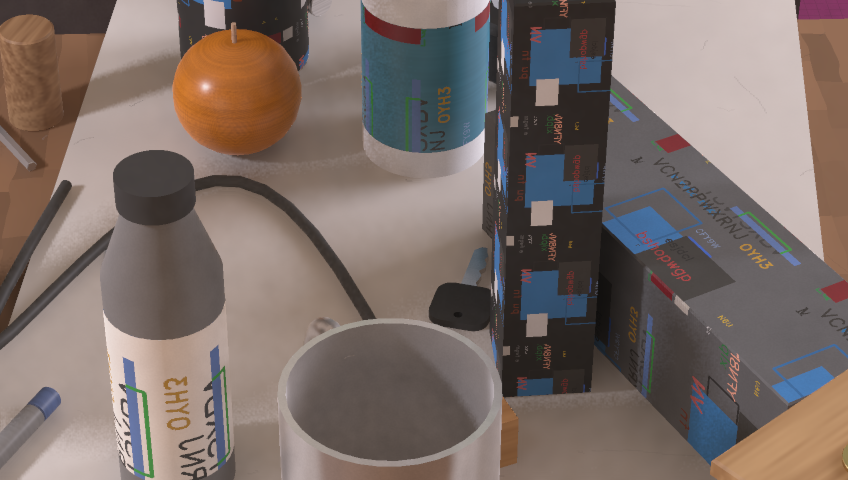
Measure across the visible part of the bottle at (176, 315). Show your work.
Actual size ≈ 4.6 cm
Edge pixels: (104, 321), (225, 312)
Size in the image = sqrt((225 - 104)^2 + (321 - 312)^2) = 121 px
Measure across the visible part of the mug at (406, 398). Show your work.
Actual size ≈ 8.2 cm
Edge pixels: (278, 398), (501, 398)
Size in the image = 501 - 278 = 223 px
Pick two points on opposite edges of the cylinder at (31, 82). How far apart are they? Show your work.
Actual size ≈ 5.7 cm
Edge pixels: (24, 15), (37, 130)
Size in the image = sqrt((37 - 24)^2 + (130 - 15)^2) = 116 px
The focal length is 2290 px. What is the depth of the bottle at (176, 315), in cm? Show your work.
Depth = focal length * actual size / size in the image = 2290 * 4.6 / 121 = 87.1 cm
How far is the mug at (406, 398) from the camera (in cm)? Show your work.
Depth = focal length * actual size / size in the image = 2290 * 8.2 / 223 = 84.2 cm
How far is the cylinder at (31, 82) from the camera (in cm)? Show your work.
Depth = focal length * actual size / size in the image = 2290 * 5.7 / 116 = 112.5 cm
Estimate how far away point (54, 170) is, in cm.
110.9
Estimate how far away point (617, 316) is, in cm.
97.5
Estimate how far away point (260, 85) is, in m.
1.08
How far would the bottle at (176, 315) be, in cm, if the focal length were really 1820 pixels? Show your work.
Depth = focal length * actual size / size in the image = 1820 * 4.6 / 121 = 69.2 cm
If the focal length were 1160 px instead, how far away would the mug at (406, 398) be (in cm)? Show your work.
Depth = focal length * actual size / size in the image = 1160 * 8.2 / 223 = 42.7 cm
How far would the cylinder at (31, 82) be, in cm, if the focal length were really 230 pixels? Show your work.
Depth = focal length * actual size / size in the image = 230 * 5.7 / 116 = 11.3 cm
